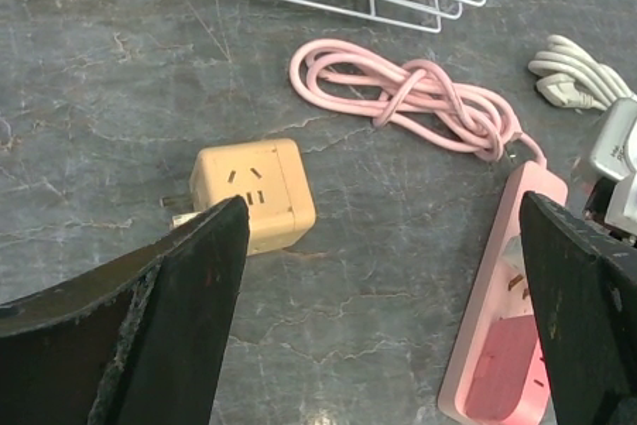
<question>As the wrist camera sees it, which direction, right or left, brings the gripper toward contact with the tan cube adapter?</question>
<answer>left</answer>
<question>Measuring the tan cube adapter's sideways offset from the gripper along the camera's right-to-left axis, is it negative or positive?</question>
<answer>positive</answer>
